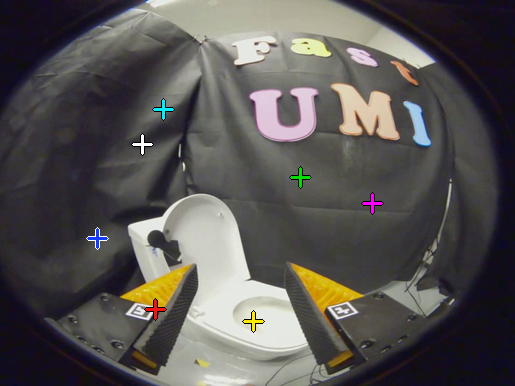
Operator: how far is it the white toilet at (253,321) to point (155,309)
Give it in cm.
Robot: 59.1
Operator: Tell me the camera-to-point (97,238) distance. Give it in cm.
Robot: 37.9
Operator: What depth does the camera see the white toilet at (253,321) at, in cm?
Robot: 45.3
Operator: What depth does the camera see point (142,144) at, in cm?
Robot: 58.9
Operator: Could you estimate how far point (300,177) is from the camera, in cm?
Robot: 74.4
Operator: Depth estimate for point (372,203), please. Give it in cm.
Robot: 67.1
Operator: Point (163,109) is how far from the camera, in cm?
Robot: 64.4
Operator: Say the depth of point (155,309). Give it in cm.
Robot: 6.2
